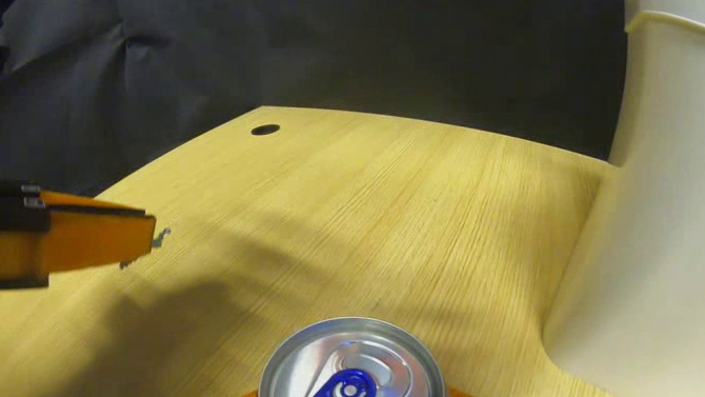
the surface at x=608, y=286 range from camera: 5.7 inches
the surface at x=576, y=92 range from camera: 16.0 inches
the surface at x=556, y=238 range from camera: 12.2 inches
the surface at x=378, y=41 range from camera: 19.6 inches
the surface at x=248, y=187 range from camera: 16.8 inches
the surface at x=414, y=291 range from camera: 10.5 inches
